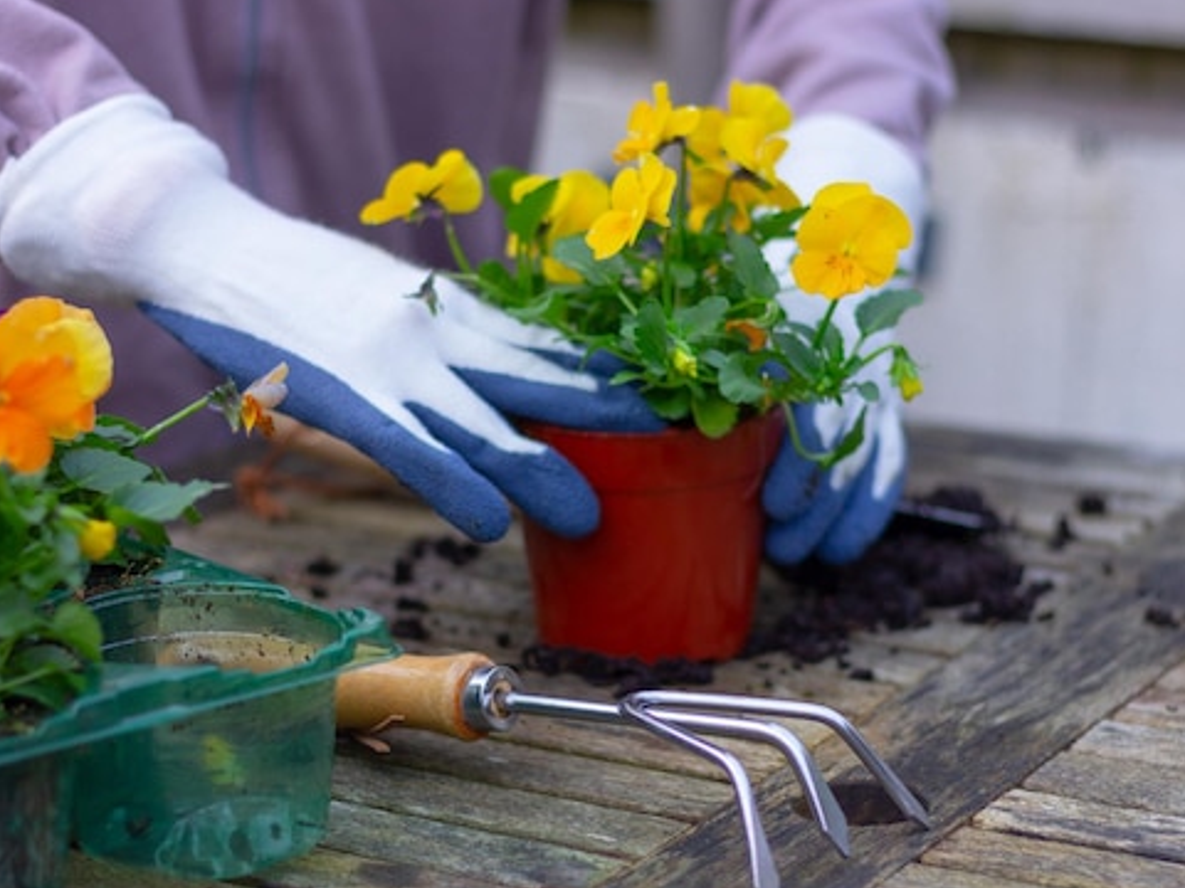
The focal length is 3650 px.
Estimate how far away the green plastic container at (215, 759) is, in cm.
114.6
